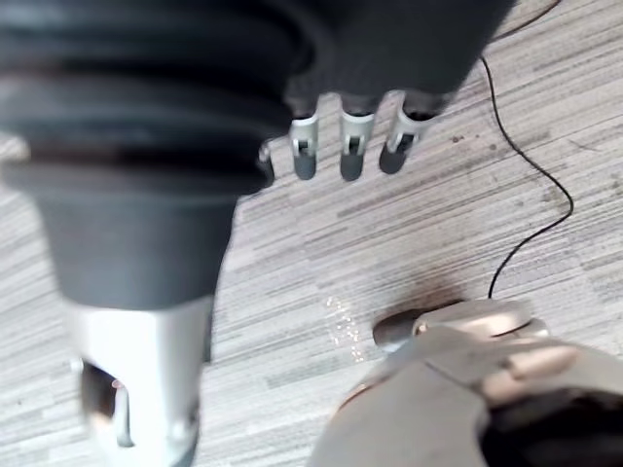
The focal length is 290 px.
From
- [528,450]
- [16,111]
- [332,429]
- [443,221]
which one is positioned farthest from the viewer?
[443,221]

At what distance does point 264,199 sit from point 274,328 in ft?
0.941

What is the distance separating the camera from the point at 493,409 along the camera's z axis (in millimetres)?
128

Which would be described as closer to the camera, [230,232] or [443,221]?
[230,232]

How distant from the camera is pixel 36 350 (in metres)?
0.772

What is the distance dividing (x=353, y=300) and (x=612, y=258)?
1.435 feet

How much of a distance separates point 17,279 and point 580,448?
3.979 feet

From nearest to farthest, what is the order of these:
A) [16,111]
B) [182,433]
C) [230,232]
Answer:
[16,111], [230,232], [182,433]

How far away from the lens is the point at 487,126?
57.0 centimetres

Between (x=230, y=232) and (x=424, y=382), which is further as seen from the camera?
(x=424, y=382)

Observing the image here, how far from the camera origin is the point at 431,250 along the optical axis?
0.553 m

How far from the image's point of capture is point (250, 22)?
4.2 centimetres

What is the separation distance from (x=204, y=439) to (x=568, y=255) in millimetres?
770

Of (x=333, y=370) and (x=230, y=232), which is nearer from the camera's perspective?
(x=230, y=232)

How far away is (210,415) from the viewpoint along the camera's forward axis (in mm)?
610

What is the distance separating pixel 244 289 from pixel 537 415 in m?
0.567

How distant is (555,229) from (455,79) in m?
0.597

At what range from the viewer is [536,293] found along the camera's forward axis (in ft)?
1.634

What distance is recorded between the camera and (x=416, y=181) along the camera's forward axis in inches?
23.12

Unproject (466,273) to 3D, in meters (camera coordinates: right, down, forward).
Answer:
(0.295, 0.050, 0.530)

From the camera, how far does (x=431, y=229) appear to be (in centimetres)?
56.0

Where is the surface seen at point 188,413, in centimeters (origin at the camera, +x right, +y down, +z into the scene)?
(-3.1, 4.5, 7.8)

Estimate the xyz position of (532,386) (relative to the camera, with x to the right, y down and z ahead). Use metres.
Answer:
(0.103, 0.063, 0.131)
